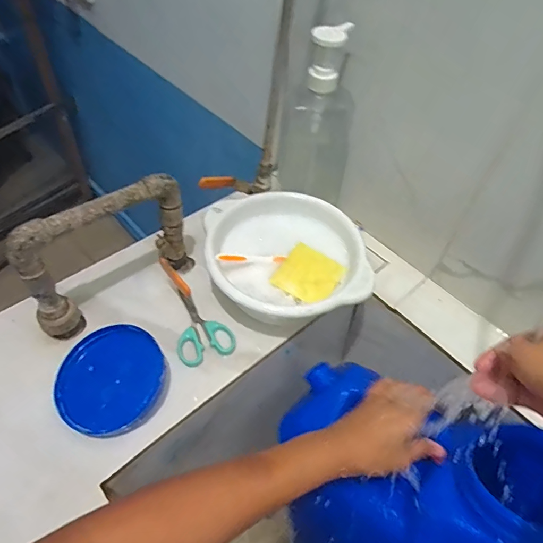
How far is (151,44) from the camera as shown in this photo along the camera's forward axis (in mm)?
1271

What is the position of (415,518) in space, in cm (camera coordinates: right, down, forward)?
(14.0, 23.9, 41.3)

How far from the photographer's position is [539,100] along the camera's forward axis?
0.41 meters

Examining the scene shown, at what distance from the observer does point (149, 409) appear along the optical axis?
46.3 cm

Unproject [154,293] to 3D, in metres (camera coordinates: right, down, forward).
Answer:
(-0.154, 0.029, 0.562)

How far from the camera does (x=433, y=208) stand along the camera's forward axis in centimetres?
55.8

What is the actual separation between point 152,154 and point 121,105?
0.20m

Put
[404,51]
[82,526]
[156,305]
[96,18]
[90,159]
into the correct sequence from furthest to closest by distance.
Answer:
1. [90,159]
2. [96,18]
3. [156,305]
4. [404,51]
5. [82,526]

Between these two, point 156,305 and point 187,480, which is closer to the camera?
point 187,480

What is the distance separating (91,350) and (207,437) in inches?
6.99

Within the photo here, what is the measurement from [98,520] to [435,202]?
19.49 inches

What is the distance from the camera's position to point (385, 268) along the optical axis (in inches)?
25.07

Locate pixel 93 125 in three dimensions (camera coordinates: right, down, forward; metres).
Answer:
(-0.617, -0.506, 1.473)

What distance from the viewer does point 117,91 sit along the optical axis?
1343 mm

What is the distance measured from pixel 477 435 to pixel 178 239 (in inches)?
16.03

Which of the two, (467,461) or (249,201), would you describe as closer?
(467,461)

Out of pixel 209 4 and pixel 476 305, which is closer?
pixel 476 305

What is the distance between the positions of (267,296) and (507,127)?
0.32 metres

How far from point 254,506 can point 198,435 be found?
0.20 meters

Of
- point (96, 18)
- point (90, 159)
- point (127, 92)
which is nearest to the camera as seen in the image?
point (96, 18)

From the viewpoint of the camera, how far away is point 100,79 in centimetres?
131.0

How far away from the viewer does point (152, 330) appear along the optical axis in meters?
0.53

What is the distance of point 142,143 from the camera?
1508 millimetres
